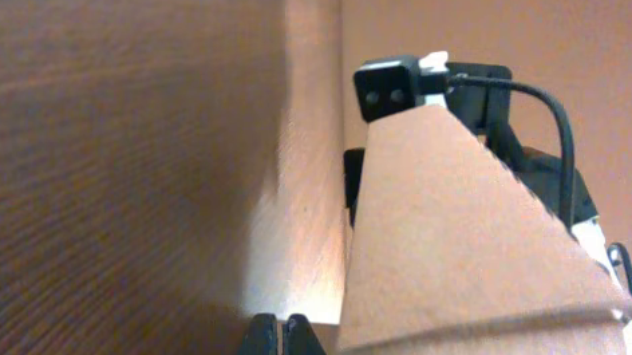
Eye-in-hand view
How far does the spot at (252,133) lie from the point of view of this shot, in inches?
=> roughly 10.6 in
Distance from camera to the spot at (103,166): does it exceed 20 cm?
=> no
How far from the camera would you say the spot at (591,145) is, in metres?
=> roughly 0.798 m
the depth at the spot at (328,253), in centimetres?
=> roughly 62.5 cm
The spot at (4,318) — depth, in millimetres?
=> roughly 89 mm
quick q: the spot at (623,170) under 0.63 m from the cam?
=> no
